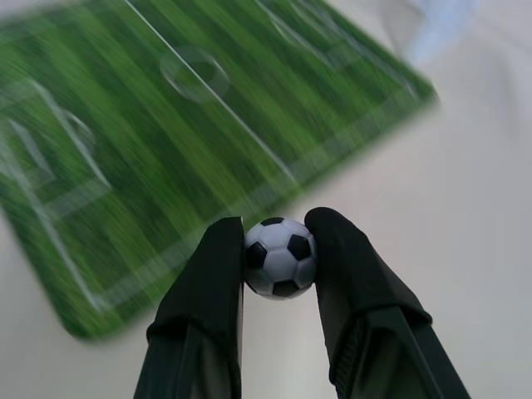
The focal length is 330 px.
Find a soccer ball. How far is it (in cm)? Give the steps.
Location: (281, 257)
Edges: (280, 217), (280, 299)
Apparent span = 299 − 217 = 82 px
Physical span ≈ 2.1 cm
Distance = focal length × physical span ÷ apparent span = 330 × 2.1 ÷ 82 = 8.5 cm
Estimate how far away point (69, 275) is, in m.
0.136
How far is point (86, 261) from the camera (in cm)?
13.9
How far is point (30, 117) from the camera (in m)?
0.168
